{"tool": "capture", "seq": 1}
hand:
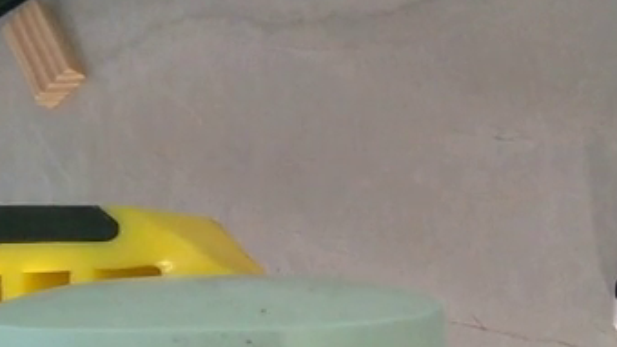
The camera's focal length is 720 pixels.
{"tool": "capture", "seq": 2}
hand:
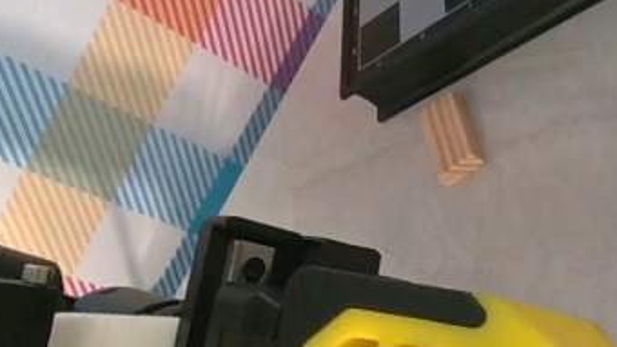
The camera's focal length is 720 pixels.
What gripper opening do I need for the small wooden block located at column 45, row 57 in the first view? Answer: 3.2 cm, roughly.
